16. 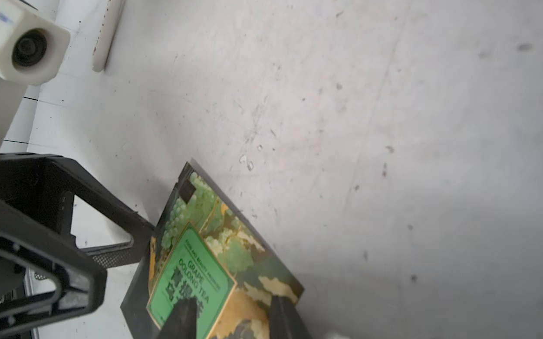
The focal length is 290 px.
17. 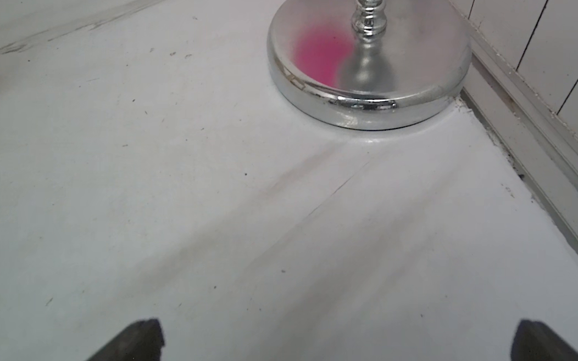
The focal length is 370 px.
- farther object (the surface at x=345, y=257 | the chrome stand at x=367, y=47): The chrome stand at x=367, y=47.
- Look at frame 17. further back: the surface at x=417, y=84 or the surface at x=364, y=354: The surface at x=417, y=84.
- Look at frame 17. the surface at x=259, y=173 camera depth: 22.7 cm.
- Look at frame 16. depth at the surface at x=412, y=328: 7.8 cm.
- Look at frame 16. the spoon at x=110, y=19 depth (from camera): 23.1 cm.
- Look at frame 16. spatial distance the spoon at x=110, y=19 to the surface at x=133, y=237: 19.0 cm.
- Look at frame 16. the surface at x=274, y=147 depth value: 10.9 cm.
